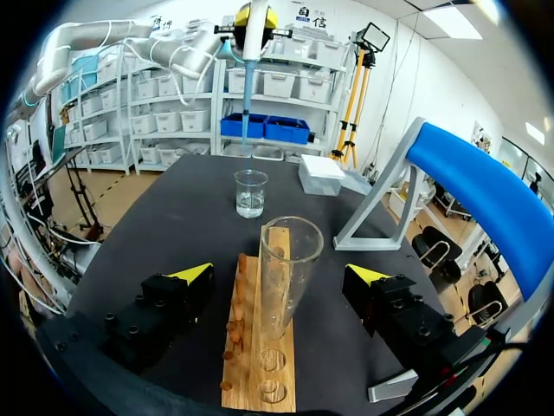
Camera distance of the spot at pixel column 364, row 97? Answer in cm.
Around 187.2 centimetres
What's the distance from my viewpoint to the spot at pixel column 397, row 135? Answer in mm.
Around 2153 millimetres
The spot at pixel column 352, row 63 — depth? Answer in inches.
Around 50.9 inches
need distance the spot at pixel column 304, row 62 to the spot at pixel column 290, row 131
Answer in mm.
Around 692 millimetres
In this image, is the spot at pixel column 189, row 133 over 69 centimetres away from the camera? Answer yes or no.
Yes
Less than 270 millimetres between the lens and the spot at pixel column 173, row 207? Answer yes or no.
No
